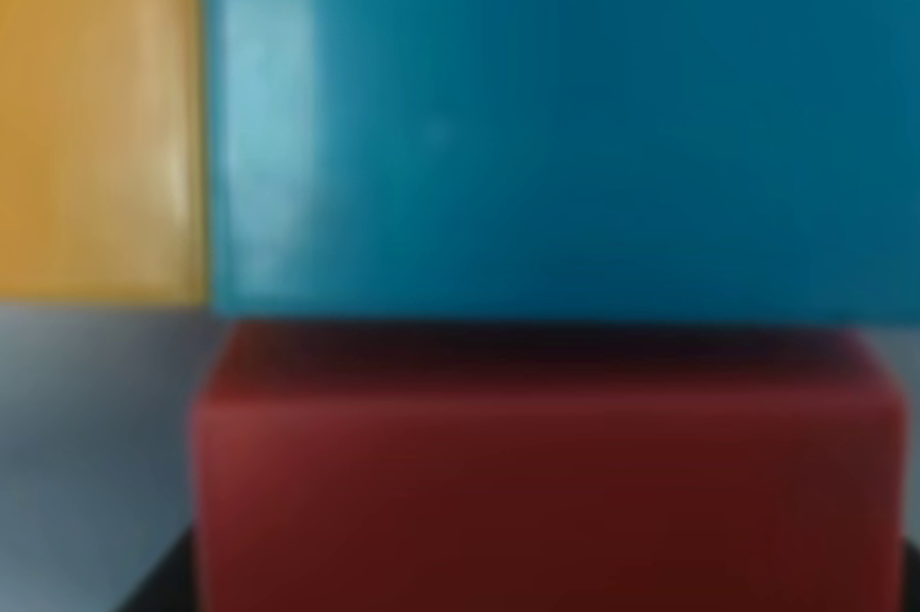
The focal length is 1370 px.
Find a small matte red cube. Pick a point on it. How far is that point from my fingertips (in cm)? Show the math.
Where the fingertips would meet: at (494, 536), depth ≈ 12.0 cm
Small matte red cube: at (468, 529), depth ≈ 8.5 cm
Forward = object depth - fingertip depth = 8.5 - 12.0 = -3.5 cm
Right of the fingertips ≈ -0.2 cm
Down from the fingertips ≈ -0.9 cm
Distance = √(forward² + right² + down²) = √((-3.5)² + (-0.2)² + (-0.9)²) = 3.6 cm
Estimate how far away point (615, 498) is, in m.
0.085
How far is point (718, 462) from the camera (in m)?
0.085
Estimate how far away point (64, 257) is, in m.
0.086
